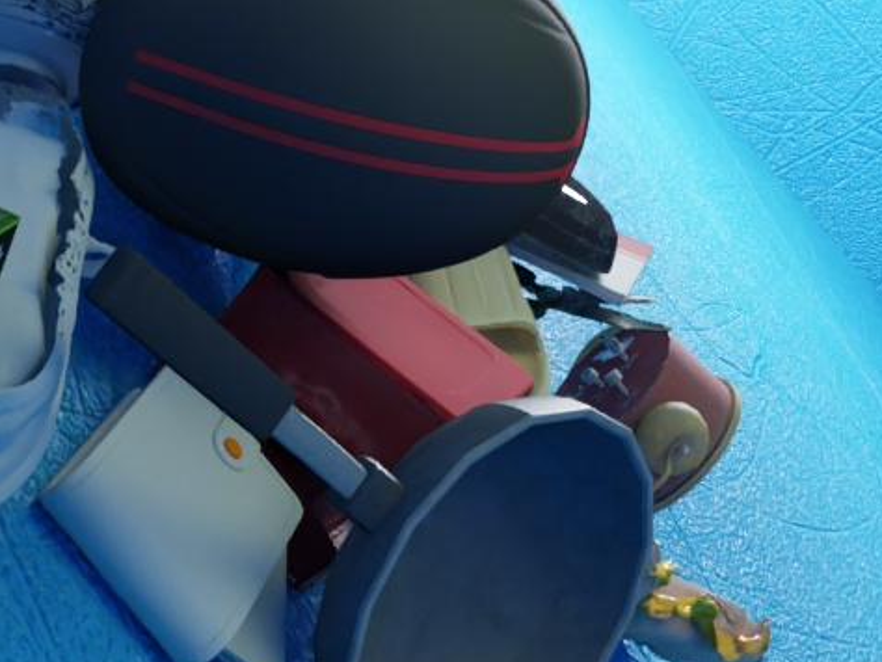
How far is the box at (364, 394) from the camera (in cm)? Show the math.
Edges: (254, 271), (328, 565)
Real size ≈ 14.2 cm
Size in pixels = √((328 − 254)² + (565 − 271)²) = 303 px
Focal length ≈ 1710 px
Distance from the camera = focal length × real size / size in pixels = 1710 × 14.2 / 303 = 80.1 cm
